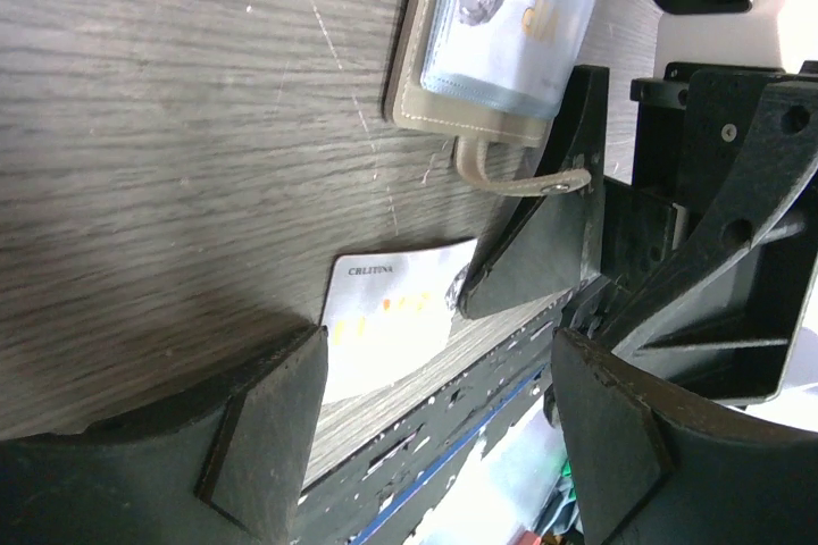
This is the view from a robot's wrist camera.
* **tool tip to the taupe folding card holder near [422, 110] along axis:** 4.5 cm
* **end effector lateral offset to the taupe folding card holder near [422, 110]:** left by 0.4 cm
* **the white VIP card near [392, 292] side-to-side offset:** left by 1.6 cm
